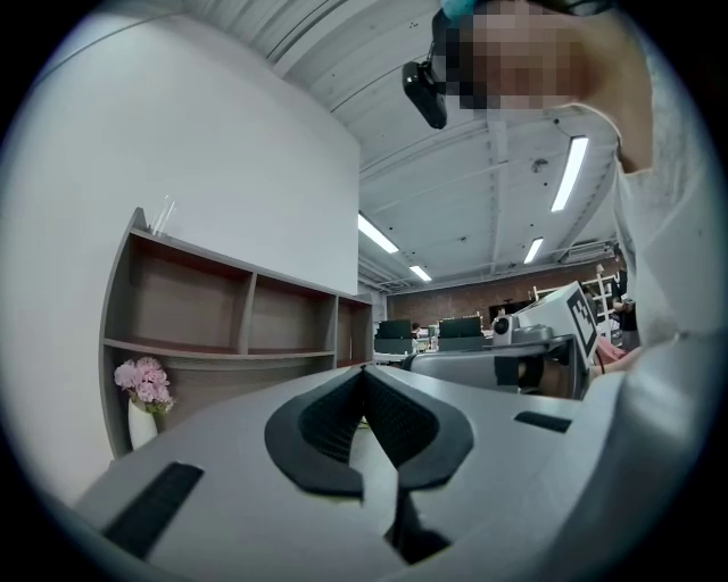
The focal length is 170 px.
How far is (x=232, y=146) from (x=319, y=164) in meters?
0.52

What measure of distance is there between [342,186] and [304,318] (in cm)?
89.4

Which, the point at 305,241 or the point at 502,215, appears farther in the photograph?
the point at 502,215

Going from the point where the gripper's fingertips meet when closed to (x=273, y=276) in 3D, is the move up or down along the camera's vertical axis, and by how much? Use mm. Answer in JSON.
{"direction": "up", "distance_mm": 70}

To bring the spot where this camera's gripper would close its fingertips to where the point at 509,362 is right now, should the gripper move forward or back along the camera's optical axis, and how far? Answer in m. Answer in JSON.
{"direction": "back", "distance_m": 0.035}

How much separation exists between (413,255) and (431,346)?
7.067ft

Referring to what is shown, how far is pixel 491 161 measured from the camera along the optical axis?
4.705 ft

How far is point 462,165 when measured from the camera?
1571 mm

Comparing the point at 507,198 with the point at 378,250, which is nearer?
the point at 507,198

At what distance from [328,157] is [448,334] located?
8.489 feet

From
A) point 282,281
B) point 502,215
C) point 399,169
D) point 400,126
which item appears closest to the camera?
point 282,281

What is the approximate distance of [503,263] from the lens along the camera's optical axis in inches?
141.59

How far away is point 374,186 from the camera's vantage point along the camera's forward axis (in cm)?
201.4

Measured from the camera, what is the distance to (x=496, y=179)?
1.56 m

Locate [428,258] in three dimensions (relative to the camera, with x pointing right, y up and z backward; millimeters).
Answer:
(1636, 594, -3961)

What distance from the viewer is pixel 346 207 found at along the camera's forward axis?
3.454 feet

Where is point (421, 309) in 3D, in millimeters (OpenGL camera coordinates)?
(1817, -800, -4922)

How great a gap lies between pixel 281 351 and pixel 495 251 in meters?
4.17

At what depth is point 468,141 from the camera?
126.2 cm

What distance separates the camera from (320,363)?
0.59 m

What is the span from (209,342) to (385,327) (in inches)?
115.75

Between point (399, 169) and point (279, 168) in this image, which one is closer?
point (279, 168)

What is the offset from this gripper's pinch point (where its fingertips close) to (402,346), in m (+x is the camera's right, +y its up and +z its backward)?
(0.684, -1.003, -2.609)

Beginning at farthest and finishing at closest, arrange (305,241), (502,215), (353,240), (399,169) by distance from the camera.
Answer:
(502,215) > (399,169) > (353,240) > (305,241)

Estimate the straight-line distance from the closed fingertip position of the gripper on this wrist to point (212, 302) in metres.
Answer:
0.51

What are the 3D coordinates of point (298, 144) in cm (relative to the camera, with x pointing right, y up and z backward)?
(-34.6, 77.3, -77.2)

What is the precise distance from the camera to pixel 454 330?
2287 millimetres
